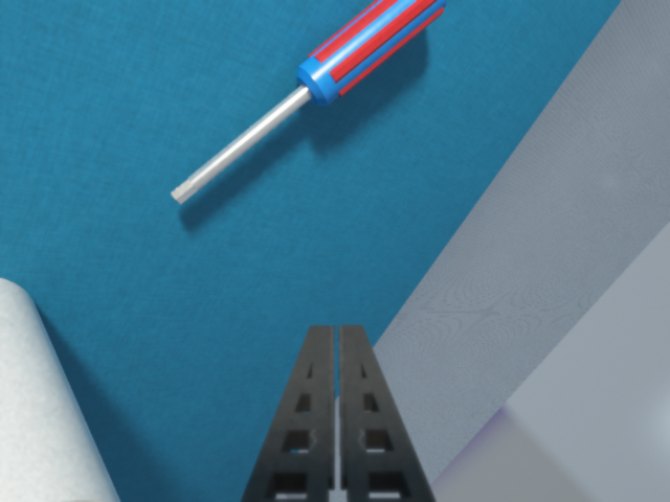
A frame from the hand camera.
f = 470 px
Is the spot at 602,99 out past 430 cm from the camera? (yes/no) no
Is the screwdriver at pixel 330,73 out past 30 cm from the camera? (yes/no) no
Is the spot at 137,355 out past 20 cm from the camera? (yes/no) yes
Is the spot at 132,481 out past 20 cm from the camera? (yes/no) yes
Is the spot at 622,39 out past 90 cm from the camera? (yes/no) yes
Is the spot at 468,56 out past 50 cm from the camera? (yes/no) no
